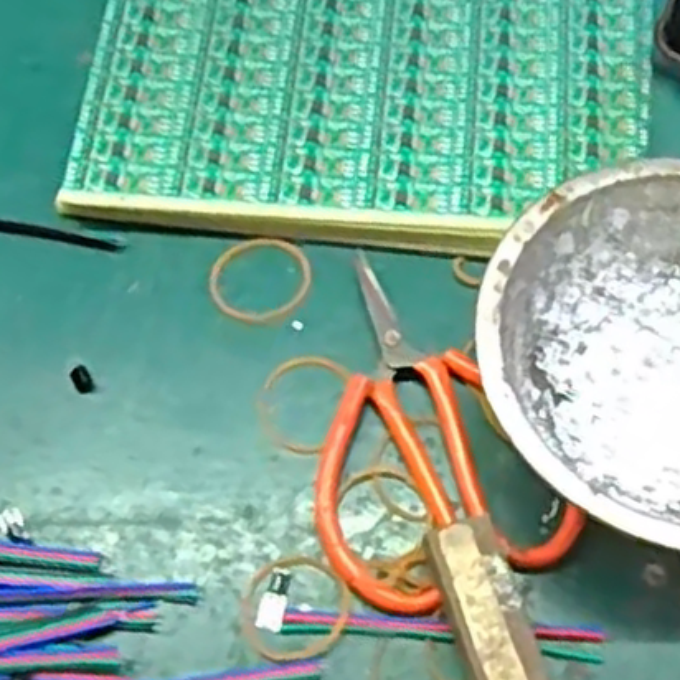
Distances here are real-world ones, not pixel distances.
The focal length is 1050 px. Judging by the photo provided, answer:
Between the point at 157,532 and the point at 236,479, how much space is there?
28 millimetres

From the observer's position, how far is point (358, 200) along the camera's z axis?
358 millimetres

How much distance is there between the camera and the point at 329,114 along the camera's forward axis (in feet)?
1.230

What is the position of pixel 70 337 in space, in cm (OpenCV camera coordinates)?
(-8.6, 0.0, 35.7)

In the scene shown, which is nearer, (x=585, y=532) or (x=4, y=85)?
(x=585, y=532)

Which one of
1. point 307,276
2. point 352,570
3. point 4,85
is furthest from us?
point 4,85

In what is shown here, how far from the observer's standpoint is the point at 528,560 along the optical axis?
0.307m

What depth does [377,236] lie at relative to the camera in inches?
14.10

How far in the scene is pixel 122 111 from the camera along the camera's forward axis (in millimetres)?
379

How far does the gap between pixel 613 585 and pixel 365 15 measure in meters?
0.225

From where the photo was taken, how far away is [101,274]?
369 millimetres

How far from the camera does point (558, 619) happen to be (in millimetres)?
304

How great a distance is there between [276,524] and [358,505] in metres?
0.025

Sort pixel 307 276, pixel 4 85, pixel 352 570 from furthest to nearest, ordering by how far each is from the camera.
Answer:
pixel 4 85 > pixel 307 276 > pixel 352 570

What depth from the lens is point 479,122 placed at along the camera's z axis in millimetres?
370

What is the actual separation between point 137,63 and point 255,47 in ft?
0.136

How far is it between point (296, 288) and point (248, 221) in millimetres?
28

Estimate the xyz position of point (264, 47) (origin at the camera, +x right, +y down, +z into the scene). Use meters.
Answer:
(-0.025, -0.105, 0.389)

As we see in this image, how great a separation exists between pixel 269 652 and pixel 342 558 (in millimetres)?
33

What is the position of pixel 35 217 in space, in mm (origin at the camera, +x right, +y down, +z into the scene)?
(-101, -41, 374)

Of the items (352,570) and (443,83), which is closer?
(352,570)

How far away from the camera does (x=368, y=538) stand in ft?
1.044

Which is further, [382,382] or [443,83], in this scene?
[443,83]
